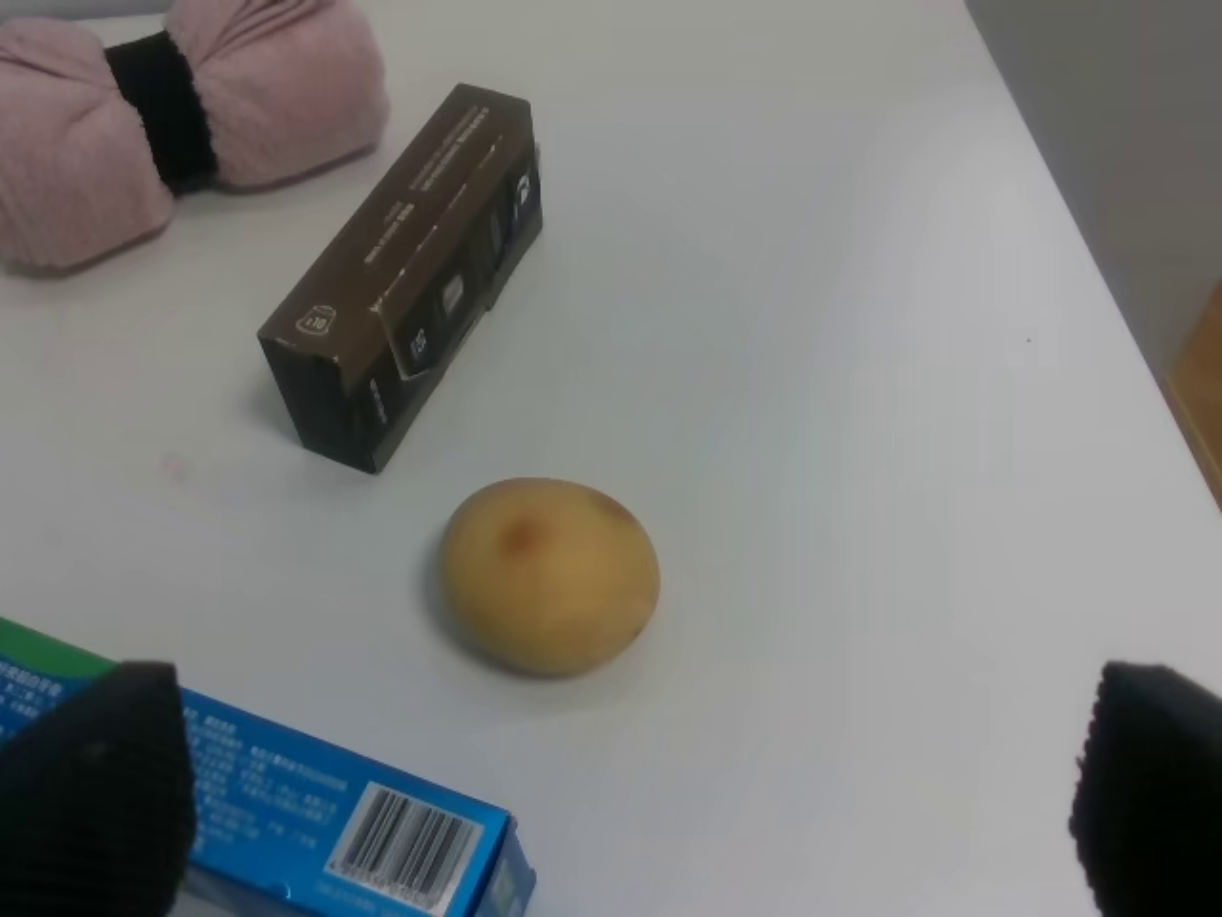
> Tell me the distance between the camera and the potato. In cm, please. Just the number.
36.1
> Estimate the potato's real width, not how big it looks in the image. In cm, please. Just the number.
7.6
